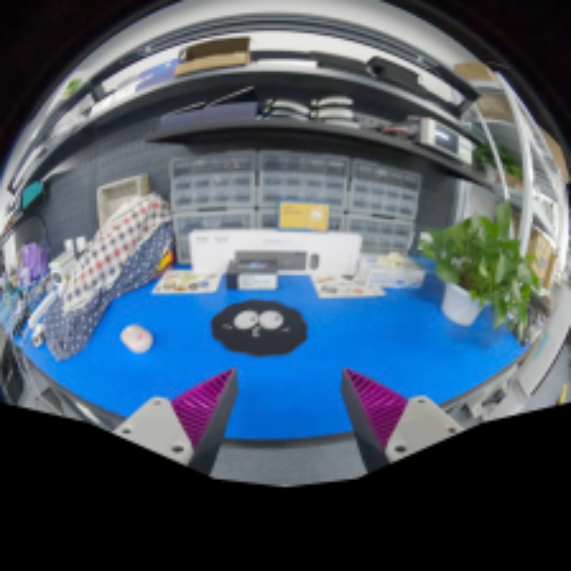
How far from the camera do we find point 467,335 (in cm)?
45.5

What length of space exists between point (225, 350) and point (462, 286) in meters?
0.62

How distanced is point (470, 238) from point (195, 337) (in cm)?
75.0

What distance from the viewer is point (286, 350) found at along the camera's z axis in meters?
0.43

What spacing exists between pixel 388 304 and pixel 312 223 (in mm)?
327

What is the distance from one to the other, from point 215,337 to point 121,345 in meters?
0.23

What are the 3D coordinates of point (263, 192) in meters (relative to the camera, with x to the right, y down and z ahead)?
(-0.069, -0.287, 0.651)

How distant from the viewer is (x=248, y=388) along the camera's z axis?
0.35 metres

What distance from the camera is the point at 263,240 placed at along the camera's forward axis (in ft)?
2.18

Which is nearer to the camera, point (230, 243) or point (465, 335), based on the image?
point (465, 335)

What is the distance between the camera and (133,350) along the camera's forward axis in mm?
374

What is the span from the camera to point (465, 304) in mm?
463

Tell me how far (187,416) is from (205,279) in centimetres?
63.1

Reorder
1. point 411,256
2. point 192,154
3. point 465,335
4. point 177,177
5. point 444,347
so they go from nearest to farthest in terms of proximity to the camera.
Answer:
point 444,347, point 465,335, point 177,177, point 192,154, point 411,256

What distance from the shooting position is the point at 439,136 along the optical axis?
1.338 ft

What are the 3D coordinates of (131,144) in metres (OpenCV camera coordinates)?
(-0.668, -0.607, 0.622)

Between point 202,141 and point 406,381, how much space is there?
97.1 centimetres

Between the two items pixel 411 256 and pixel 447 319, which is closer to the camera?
pixel 447 319

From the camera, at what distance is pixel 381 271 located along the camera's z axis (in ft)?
2.12

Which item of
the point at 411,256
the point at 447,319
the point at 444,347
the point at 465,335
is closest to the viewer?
the point at 444,347

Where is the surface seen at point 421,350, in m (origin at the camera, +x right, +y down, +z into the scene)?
(0.309, 0.150, 0.423)

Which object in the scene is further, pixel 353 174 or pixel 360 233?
pixel 360 233

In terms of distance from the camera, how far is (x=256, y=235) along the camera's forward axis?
2.149ft
